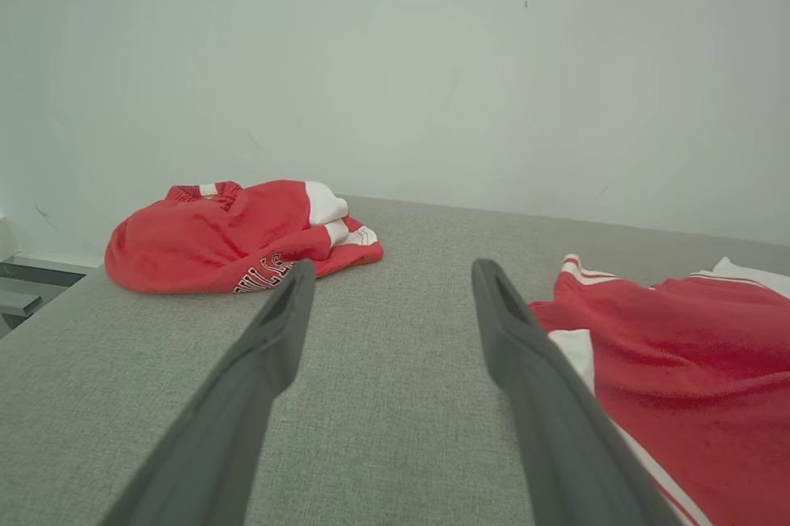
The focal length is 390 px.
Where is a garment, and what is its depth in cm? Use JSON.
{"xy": [221, 237], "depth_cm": 32.8}
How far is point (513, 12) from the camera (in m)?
0.531
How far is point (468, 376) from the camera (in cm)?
24.8
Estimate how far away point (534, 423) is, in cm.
7.2
